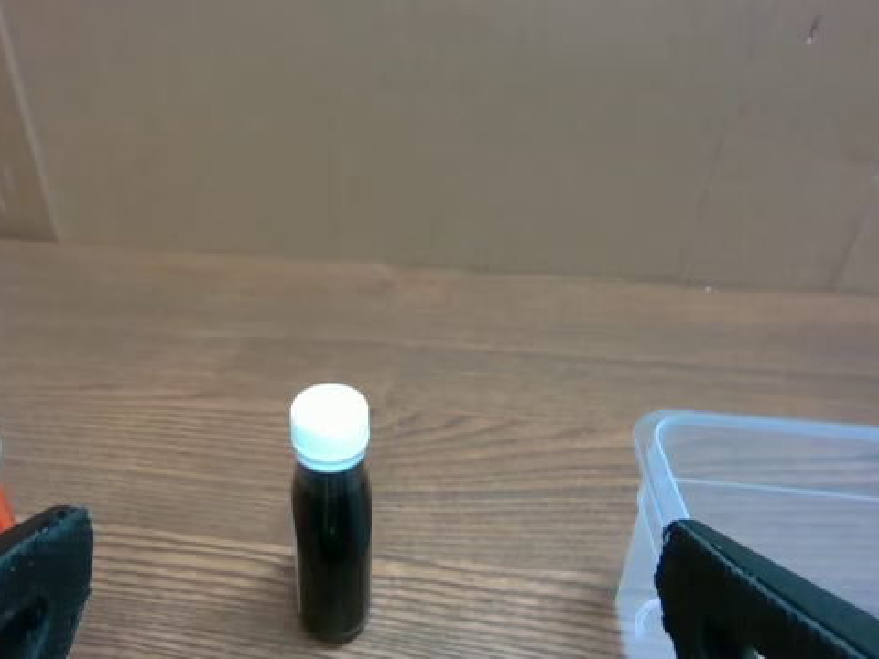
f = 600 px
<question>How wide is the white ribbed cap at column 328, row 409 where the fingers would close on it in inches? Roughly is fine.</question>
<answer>1 in</answer>
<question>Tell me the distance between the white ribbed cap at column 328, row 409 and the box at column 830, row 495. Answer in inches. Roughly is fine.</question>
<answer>9 in</answer>
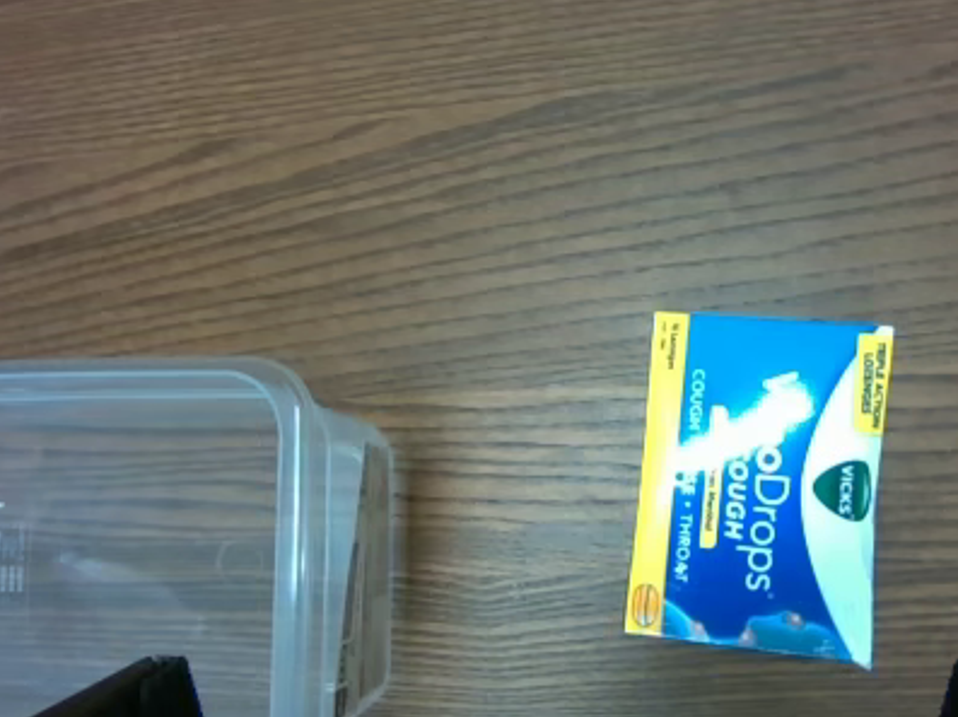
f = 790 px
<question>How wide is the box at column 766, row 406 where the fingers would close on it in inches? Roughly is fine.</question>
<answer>3 in</answer>
